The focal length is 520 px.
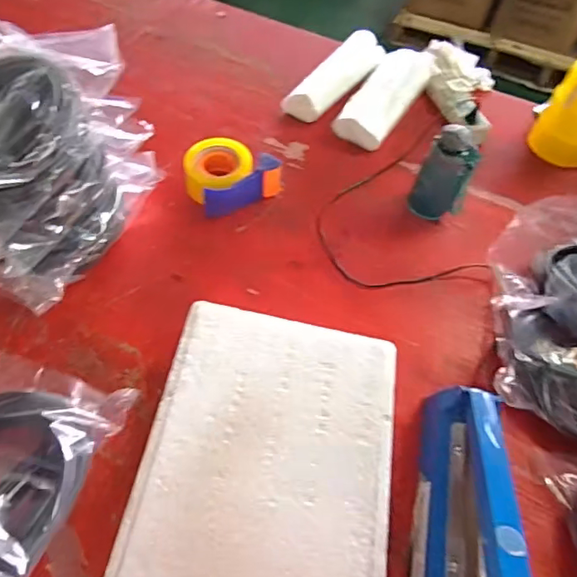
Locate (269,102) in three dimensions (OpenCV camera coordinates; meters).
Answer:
(-0.040, -0.385, 1.036)

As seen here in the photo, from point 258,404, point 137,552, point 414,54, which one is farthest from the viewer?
point 414,54

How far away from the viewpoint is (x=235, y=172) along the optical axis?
0.87 meters

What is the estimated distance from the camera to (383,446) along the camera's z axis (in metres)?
0.65

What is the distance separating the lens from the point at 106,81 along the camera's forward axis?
63.2 cm

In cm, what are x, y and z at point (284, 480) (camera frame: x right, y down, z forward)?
(-0.8, 21.5, 62.2)

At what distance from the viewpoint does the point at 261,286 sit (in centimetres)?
80.9

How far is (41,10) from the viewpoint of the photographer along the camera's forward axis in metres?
1.09

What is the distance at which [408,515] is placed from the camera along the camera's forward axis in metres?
0.67

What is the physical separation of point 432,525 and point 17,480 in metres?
0.46

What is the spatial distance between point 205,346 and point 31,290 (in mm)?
246

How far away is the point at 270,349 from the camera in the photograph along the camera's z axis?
0.69 m

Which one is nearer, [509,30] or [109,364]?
[109,364]

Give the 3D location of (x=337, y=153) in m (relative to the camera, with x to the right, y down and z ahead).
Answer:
(0.091, -0.256, 0.968)

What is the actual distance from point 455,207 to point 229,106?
469 mm

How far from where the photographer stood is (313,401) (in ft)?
2.19

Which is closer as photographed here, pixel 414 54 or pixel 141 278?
pixel 141 278

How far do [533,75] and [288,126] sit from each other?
58.98 inches

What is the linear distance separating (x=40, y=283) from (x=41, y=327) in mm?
87

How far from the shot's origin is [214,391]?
0.66m

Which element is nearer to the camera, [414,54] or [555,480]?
[555,480]

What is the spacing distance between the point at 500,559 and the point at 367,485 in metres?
0.16

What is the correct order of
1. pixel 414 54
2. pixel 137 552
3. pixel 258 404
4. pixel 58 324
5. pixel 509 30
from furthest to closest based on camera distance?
pixel 509 30, pixel 414 54, pixel 58 324, pixel 258 404, pixel 137 552
